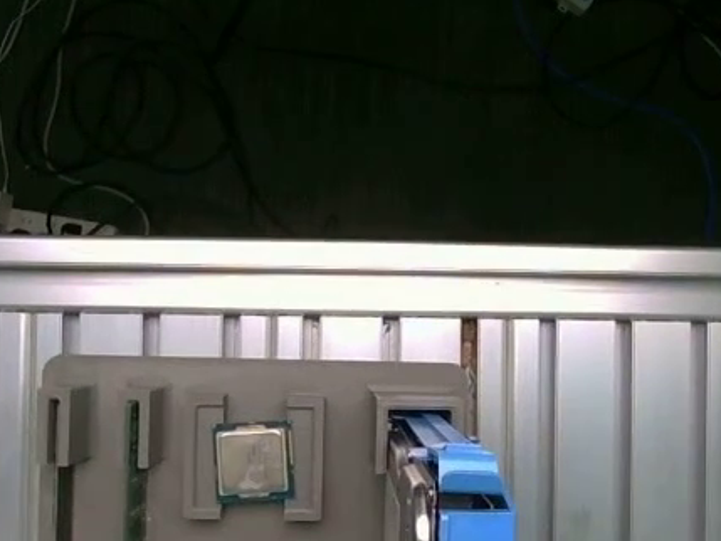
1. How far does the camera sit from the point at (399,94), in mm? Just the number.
1206
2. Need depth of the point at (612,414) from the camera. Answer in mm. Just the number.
332
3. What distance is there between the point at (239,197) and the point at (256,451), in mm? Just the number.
921
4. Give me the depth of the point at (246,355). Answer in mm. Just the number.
331
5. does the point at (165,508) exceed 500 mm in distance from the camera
No
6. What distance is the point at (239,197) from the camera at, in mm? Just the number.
1188
